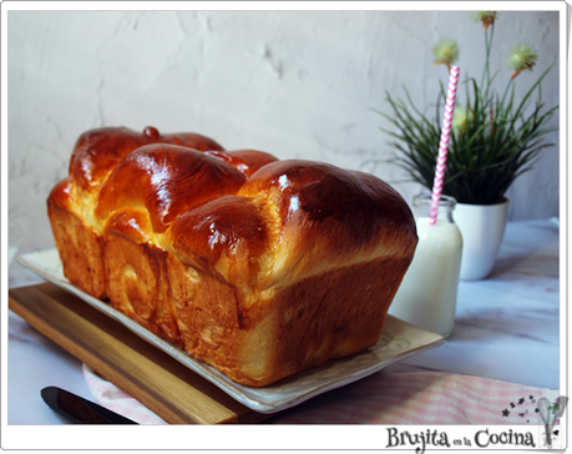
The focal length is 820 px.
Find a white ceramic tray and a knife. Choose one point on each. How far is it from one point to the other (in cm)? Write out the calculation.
White ceramic tray: pixel (286, 388), depth ≈ 56.5 cm
Knife: pixel (80, 408), depth ≈ 57.6 cm
Offset across the image ≈ 14.5 cm
Depth offset = 57.6 - 56.5 = 1.1 cm
Distance = sqrt(offset across the image^2 + depth offset^2) = sqrt(14.5^2 + 1.1^2) = 14.5 cm
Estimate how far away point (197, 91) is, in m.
1.030
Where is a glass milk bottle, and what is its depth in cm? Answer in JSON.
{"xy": [431, 271], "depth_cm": 69.4}
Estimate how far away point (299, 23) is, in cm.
105.6
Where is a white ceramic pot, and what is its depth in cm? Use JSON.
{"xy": [480, 236], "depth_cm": 84.7}
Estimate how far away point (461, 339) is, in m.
0.719
